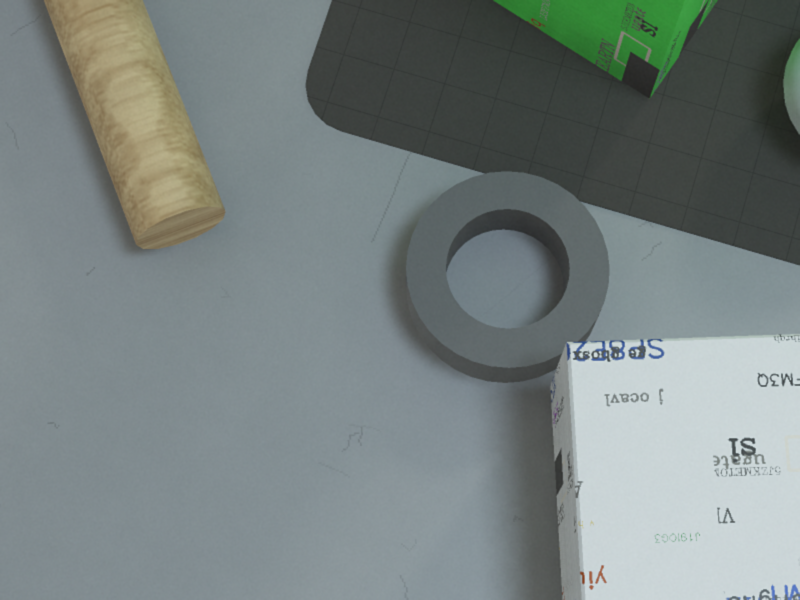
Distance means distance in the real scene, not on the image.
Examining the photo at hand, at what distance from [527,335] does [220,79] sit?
11.4 centimetres

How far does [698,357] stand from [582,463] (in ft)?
0.124

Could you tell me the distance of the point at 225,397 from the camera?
0.488 metres

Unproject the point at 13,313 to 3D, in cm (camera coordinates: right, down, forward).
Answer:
(-10.3, 0.4, 49.4)

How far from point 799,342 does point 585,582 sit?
77mm

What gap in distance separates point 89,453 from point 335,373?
68mm

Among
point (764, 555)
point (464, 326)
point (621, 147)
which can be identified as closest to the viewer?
point (764, 555)

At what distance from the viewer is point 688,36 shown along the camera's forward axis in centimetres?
50.1

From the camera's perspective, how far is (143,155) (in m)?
0.478

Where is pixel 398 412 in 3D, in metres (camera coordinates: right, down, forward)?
(0.000, 0.030, 0.487)

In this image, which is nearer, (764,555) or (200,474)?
(764,555)

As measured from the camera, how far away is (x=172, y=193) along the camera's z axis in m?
0.476

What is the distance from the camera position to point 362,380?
19.26 inches

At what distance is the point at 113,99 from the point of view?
0.483 m

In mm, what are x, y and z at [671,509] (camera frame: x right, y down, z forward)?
(63, 48, 427)

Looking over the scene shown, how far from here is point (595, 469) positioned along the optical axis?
0.429 m

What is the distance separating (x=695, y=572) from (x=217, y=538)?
128 mm

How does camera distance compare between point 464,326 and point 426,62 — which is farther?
point 426,62

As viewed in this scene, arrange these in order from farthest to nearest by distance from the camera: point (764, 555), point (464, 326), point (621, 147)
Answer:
point (621, 147) → point (464, 326) → point (764, 555)

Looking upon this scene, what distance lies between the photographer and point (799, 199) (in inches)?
19.70

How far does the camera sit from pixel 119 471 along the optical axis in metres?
0.484

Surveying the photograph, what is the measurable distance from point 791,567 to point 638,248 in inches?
4.28
